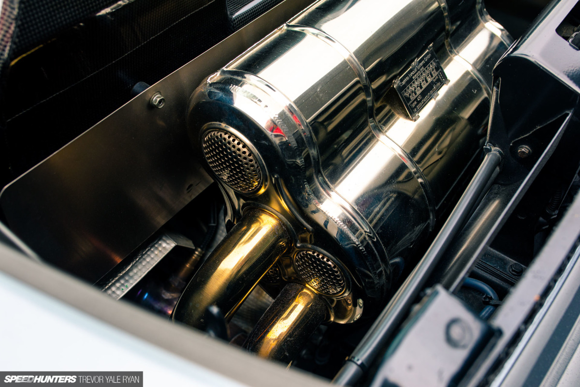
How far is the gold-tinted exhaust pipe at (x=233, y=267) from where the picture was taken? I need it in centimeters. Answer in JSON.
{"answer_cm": 66.9}
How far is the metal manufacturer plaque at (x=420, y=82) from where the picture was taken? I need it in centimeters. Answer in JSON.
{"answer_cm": 79.2}
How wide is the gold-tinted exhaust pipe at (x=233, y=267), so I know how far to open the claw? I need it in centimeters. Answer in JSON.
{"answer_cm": 6.6}
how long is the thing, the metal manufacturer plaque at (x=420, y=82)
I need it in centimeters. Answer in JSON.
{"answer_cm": 9.2}
